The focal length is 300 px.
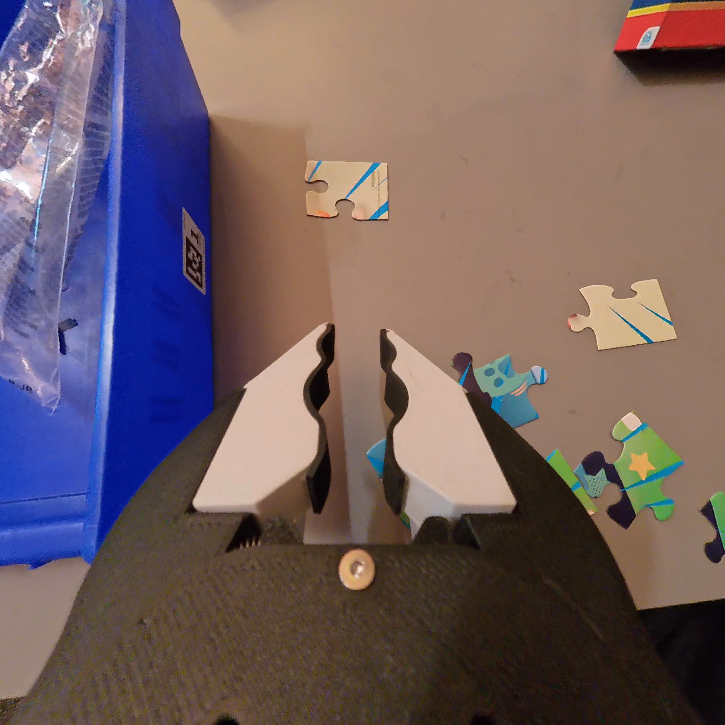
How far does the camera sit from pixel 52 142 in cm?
12.1

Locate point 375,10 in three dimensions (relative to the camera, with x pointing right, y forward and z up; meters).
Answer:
(0.011, 0.254, 0.293)

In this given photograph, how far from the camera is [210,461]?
0.238 ft

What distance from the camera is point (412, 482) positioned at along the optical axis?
69mm

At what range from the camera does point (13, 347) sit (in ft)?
0.517

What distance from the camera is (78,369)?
0.623 ft

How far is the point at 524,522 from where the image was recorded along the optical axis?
61 millimetres

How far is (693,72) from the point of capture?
0.252m

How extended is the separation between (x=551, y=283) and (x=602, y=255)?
0.148ft

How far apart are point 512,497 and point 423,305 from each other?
6.21 inches

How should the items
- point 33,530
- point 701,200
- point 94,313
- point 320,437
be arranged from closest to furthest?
point 320,437
point 33,530
point 94,313
point 701,200

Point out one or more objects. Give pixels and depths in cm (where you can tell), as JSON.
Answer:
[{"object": "grey table", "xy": [471, 137], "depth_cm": 23.4}, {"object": "clear plastic bag", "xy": [35, 157]}, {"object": "blue bin", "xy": [153, 274], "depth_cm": 12.4}]

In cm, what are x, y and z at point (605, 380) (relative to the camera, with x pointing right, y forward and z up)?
(16.1, 20.1, -1.2)

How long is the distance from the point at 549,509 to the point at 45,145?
0.917ft

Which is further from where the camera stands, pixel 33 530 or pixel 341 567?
pixel 33 530

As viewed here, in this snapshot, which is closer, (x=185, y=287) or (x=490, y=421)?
(x=490, y=421)

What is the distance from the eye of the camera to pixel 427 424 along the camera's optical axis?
84mm

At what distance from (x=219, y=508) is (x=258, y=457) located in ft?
0.044
